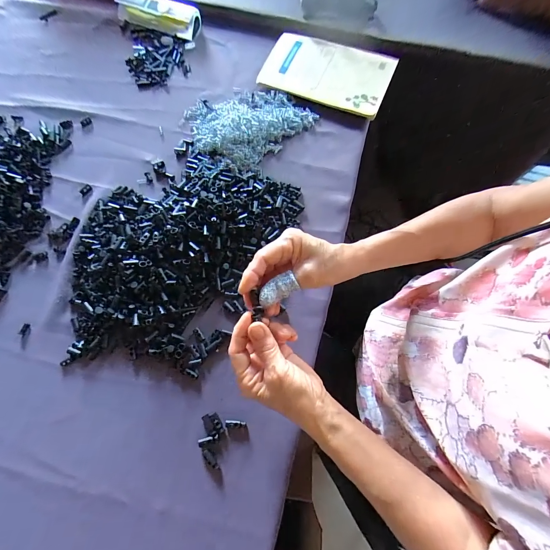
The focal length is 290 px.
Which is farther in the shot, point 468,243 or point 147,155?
point 147,155

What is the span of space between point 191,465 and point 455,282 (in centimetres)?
36.4

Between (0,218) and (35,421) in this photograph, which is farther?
(0,218)

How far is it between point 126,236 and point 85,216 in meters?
0.102

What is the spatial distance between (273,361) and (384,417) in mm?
184

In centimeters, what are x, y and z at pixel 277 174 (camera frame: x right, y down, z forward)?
(0.4, -15.4, 44.5)

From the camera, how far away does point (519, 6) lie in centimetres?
51.3

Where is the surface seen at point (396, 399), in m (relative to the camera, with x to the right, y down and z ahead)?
(0.148, 0.152, 0.343)

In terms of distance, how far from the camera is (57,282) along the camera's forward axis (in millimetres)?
395

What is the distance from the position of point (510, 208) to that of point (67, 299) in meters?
0.569

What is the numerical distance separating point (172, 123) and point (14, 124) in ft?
0.890

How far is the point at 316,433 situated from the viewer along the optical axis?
261mm

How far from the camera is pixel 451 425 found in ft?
0.856

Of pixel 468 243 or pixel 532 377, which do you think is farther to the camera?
pixel 468 243

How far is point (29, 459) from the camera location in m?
0.334

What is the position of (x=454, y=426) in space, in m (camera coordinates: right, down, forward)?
(0.162, 0.137, 0.255)

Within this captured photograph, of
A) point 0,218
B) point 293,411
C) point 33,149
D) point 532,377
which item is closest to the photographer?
point 532,377

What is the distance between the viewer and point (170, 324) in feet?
1.201

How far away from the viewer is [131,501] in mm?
316

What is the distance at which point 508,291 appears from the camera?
245mm

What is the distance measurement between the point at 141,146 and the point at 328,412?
479 mm

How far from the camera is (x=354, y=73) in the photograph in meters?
0.497

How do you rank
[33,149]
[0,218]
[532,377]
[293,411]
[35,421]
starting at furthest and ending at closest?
[33,149] > [0,218] > [35,421] > [293,411] > [532,377]
